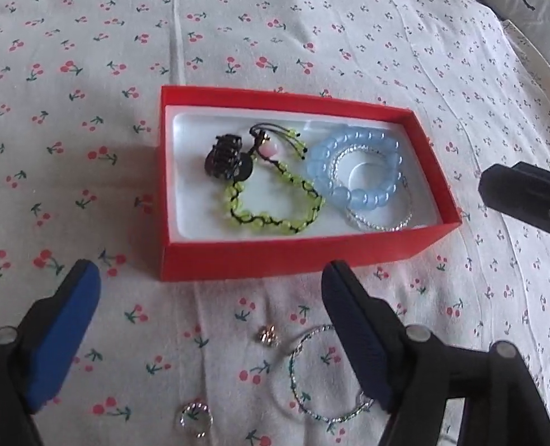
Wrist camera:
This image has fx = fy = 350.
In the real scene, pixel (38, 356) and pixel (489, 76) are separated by 23.4 in, point to point.
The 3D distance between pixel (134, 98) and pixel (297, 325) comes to 7.2 in.
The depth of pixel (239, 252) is 6.0 in.
